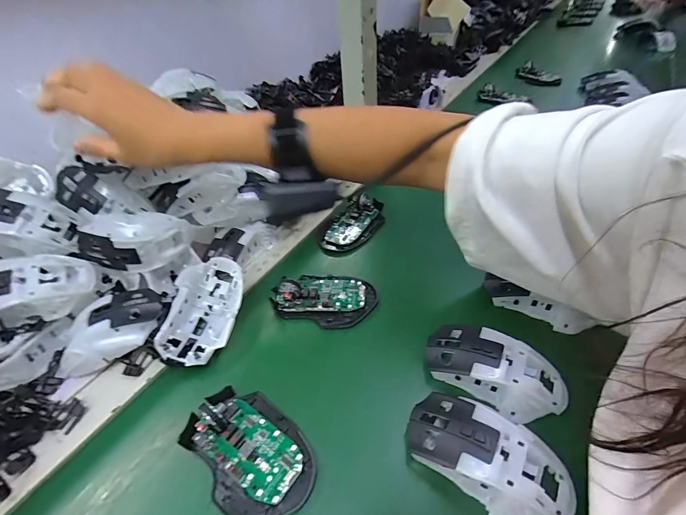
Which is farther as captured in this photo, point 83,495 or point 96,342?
point 96,342

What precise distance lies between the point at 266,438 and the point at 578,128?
0.322m

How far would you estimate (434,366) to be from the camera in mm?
305

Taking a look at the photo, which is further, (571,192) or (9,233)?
(9,233)

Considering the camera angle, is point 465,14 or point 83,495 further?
point 465,14

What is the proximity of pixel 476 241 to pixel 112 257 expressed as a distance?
38.3cm

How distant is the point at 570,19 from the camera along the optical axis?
144.0cm

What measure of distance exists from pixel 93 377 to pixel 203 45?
2.681 feet

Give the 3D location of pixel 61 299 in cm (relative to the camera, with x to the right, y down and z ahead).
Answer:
(-27.5, 4.1, 34.1)

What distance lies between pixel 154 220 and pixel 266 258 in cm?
13.5

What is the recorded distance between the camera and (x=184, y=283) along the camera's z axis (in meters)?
0.366

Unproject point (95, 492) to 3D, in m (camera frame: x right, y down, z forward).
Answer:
(-0.190, 0.180, 0.268)

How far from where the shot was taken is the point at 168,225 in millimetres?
393

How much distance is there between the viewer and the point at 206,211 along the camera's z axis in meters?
0.438

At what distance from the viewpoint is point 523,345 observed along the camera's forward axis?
30.3 cm

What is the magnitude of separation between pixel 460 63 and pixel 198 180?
37.00 inches

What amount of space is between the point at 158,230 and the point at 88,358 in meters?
0.142

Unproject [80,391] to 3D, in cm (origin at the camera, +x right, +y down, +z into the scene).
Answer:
(-25.2, 12.8, 33.4)

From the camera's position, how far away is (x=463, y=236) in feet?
1.089

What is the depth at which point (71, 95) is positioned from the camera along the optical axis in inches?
11.44

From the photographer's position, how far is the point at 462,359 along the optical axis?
29.7cm

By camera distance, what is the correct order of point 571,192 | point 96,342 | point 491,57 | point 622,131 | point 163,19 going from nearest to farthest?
1. point 622,131
2. point 571,192
3. point 96,342
4. point 163,19
5. point 491,57

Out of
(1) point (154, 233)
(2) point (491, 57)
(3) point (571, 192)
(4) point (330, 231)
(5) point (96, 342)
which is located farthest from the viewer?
(2) point (491, 57)
